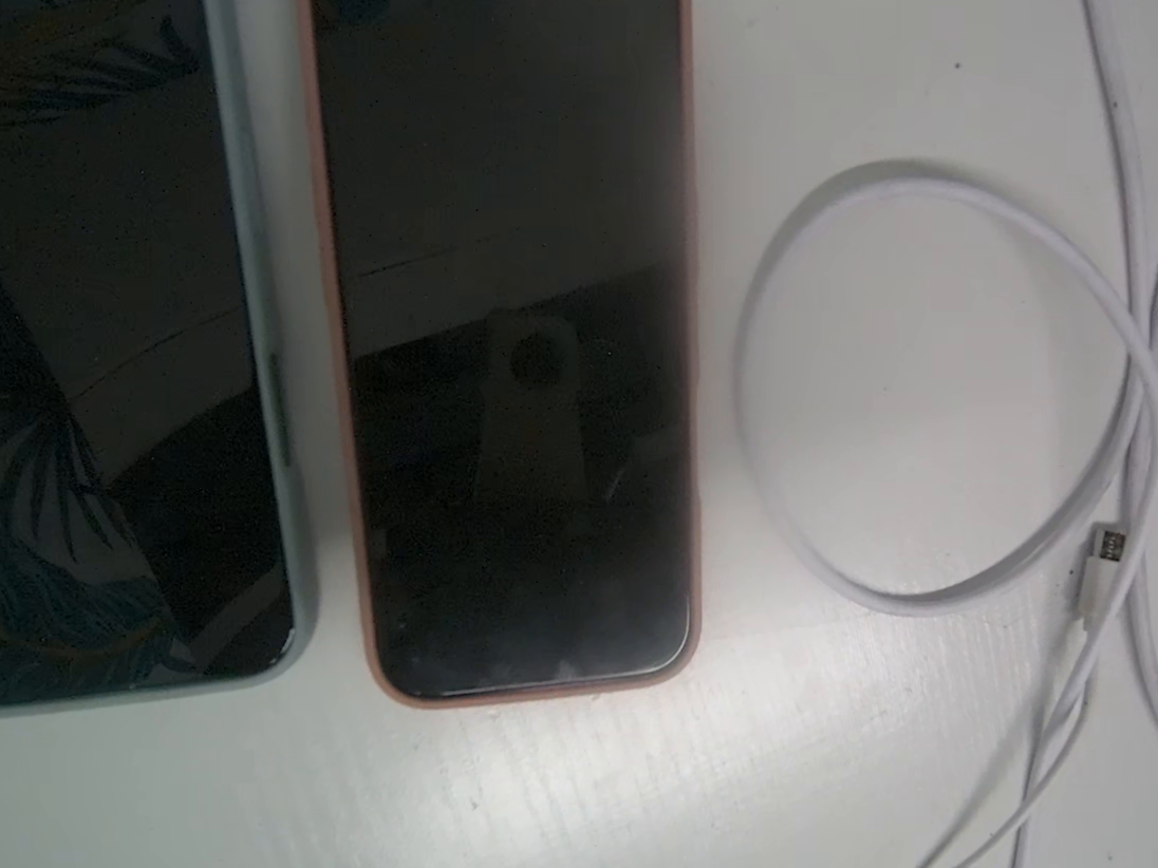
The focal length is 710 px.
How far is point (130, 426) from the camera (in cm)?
13.4
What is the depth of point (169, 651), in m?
0.14
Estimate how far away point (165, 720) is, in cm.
15.4
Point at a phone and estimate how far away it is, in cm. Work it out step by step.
Pixel: (495, 14)
Opposite edges: (331, 297), (691, 291)
Apparent size = √((691 − 331)² + (297 − 291)²) = 360 px
Physical size ≈ 7.2 cm
Distance = focal length × physical size / apparent size = 710 × 7.2 / 360 = 14.2 cm
